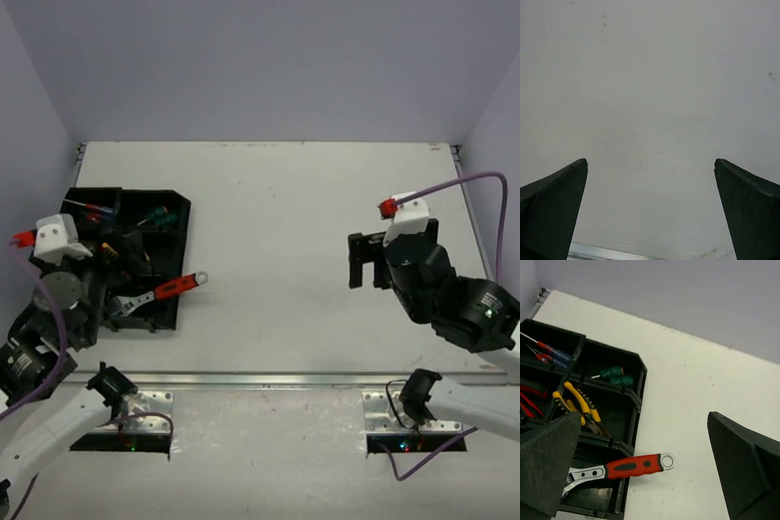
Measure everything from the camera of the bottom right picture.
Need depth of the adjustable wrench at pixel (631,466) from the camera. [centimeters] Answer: About 38.4 centimeters from the camera.
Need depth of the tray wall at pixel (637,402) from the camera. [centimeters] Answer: About 48.8 centimeters from the camera.
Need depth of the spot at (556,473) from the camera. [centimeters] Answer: About 11.3 centimeters from the camera.
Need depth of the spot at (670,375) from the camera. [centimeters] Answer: About 63.1 centimeters from the camera.
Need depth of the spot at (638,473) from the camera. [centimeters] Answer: About 38.2 centimeters from the camera.
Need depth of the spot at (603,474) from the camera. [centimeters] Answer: About 37.6 centimeters from the camera.
